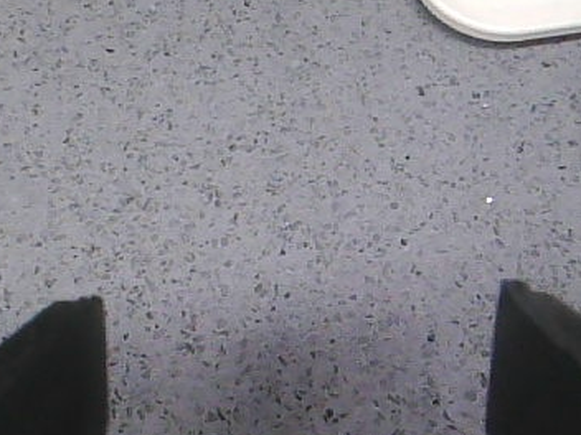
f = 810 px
**Question:** Which is farther away in this picture, pixel x=38, y=308 or pixel x=174, y=18? Tell me briefly.
**Answer:** I think pixel x=174, y=18.

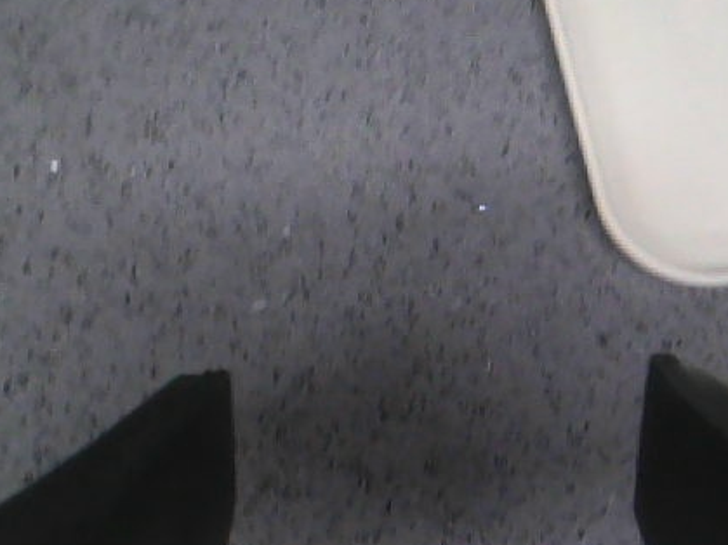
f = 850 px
**Question:** Which is farther away in this picture, pixel x=172, y=429 or pixel x=471, y=196? Tell me briefly.
**Answer:** I think pixel x=471, y=196.

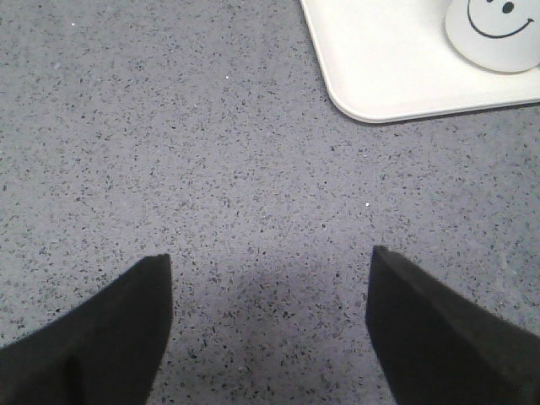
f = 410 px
**Question:** Which is farther away in this picture, pixel x=283, y=101 or pixel x=245, y=387? Tell me briefly.
**Answer:** I think pixel x=283, y=101.

